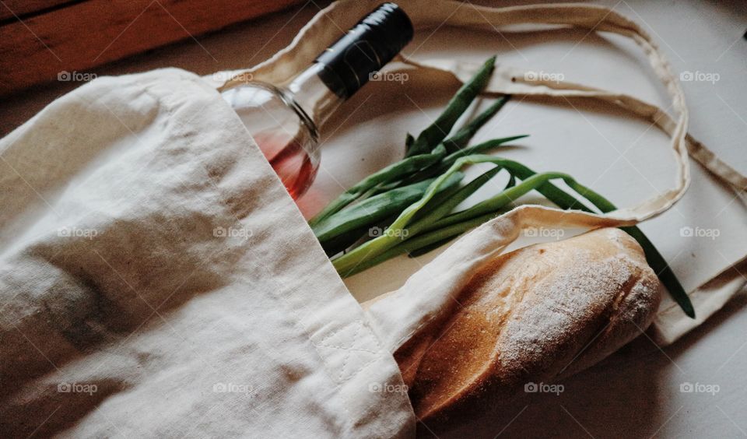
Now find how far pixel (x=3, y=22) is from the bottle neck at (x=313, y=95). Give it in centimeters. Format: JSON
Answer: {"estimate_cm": 21.9}
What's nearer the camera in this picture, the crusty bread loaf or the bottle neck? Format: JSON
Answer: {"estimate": "crusty bread loaf"}
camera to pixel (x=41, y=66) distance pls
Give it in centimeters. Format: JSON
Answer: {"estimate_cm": 60.2}
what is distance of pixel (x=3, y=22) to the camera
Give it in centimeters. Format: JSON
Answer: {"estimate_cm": 56.7}
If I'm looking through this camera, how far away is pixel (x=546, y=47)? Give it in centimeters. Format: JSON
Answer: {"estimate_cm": 63.9}
